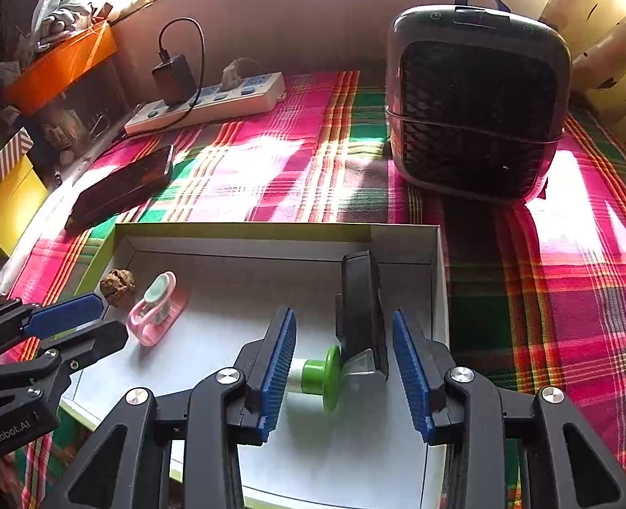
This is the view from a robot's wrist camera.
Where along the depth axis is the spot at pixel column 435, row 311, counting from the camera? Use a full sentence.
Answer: Relative to the camera, the spot at pixel column 435, row 311 sits at a depth of 152 millimetres.
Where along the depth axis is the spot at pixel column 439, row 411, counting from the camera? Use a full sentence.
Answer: Relative to the camera, the spot at pixel column 439, row 411 sits at a depth of 70 millimetres.
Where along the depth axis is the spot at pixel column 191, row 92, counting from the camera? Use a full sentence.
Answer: Relative to the camera, the spot at pixel column 191, row 92 sits at a depth of 389 millimetres.
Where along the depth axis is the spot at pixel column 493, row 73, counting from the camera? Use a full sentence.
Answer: Relative to the camera, the spot at pixel column 493, row 73 sits at a depth of 126 millimetres.
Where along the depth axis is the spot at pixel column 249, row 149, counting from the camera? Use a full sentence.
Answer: Relative to the camera, the spot at pixel column 249, row 149 sits at a depth of 303 millimetres.
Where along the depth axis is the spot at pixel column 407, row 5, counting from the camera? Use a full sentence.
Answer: Relative to the camera, the spot at pixel column 407, row 5 sits at a depth of 328 millimetres.
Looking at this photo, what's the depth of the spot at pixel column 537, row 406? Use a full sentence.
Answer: The spot at pixel column 537, row 406 appears at a camera distance of 60 millimetres.
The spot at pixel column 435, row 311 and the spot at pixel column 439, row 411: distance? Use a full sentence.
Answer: Measured in 3D, the distance from the spot at pixel column 435, row 311 to the spot at pixel column 439, row 411 is 88 millimetres.
